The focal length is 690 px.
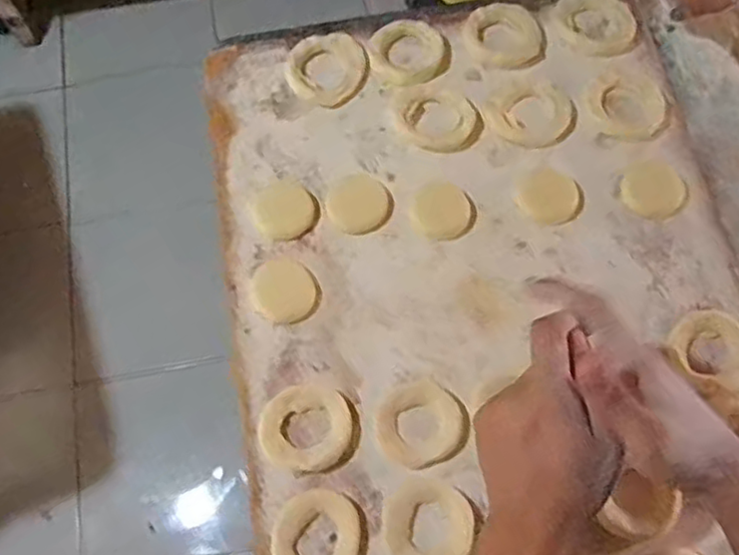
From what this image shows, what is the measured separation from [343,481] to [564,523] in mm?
188

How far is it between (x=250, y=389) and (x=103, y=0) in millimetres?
1753

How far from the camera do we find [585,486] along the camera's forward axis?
0.380 meters

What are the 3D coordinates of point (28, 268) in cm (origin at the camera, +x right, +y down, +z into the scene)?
(-77.1, -1.9, 155.6)

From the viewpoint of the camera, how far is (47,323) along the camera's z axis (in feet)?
5.104

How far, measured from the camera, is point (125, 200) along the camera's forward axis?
6.969 feet

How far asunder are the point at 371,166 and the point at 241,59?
0.552ft

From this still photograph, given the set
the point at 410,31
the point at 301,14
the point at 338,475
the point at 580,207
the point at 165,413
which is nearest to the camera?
the point at 338,475

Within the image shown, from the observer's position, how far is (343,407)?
535 mm

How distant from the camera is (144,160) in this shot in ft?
6.999

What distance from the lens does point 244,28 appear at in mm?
2037

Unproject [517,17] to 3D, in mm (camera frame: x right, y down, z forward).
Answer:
(139, -243, 660)

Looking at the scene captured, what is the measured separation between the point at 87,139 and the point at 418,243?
1745 millimetres

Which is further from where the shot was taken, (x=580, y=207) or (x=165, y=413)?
(x=165, y=413)

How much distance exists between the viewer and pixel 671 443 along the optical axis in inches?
14.79

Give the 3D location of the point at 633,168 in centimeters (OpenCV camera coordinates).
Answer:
(23.0, -9.4, 60.4)

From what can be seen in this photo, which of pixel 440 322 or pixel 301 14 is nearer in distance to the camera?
pixel 440 322

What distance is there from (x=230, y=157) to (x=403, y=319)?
21.7 centimetres

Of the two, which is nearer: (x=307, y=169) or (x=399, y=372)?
(x=399, y=372)

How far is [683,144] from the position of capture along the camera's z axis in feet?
2.036

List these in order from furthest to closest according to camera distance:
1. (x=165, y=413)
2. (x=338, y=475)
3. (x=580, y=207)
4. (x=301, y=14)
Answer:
1. (x=301, y=14)
2. (x=165, y=413)
3. (x=580, y=207)
4. (x=338, y=475)

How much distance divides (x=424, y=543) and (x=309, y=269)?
23.7 cm

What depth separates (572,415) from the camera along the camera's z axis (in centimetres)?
38.1
